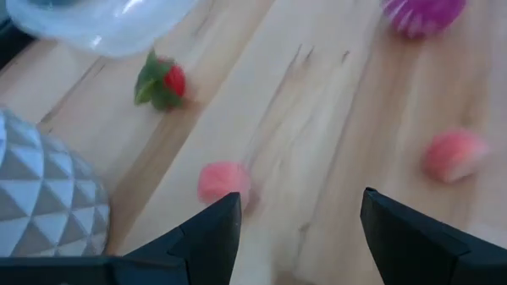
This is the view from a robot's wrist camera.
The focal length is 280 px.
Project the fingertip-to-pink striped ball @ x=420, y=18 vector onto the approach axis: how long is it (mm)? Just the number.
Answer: 106
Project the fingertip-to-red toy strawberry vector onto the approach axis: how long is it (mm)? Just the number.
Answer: 96
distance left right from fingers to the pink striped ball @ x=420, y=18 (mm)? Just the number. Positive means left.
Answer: -88
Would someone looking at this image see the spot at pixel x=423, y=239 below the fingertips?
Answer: yes
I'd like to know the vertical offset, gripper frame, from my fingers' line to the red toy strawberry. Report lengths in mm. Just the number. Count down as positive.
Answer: -36
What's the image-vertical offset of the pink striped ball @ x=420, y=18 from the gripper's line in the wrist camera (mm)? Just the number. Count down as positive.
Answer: -80
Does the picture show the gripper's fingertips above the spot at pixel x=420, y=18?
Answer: no
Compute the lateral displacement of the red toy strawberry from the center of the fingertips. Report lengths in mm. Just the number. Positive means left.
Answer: +88
